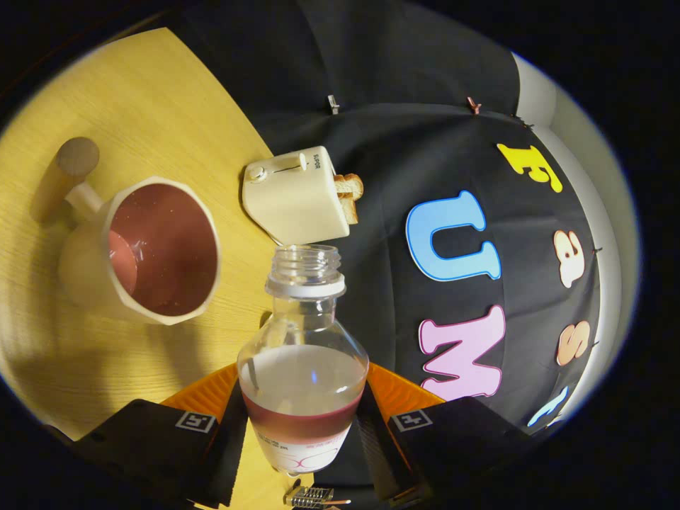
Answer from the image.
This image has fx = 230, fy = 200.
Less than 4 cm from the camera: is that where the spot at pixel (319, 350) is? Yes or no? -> No
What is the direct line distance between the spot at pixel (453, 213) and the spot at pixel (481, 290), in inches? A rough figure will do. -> ~12 in
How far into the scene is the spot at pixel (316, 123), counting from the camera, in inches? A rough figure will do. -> It's roughly 36 in from the lens.
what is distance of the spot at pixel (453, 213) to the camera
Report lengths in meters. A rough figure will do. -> It's about 0.70 m away.
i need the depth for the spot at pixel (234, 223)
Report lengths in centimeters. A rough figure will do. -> I'd say 35 cm.
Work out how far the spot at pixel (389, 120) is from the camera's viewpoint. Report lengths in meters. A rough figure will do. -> 0.86 m.
